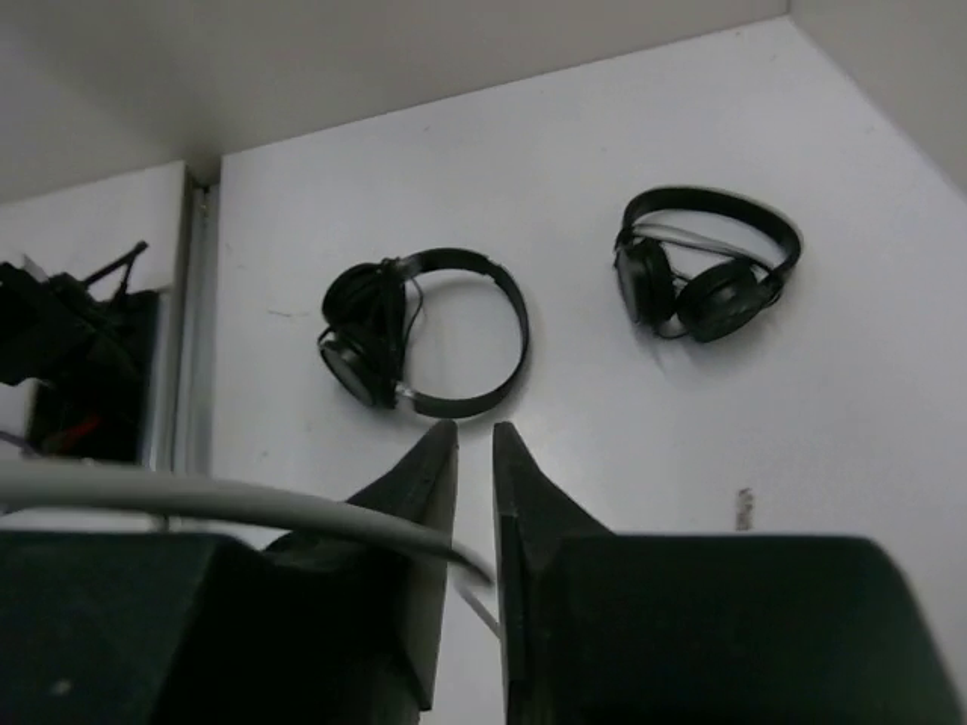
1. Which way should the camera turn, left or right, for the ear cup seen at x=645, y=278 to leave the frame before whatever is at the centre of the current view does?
left
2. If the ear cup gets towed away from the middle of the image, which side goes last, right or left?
left
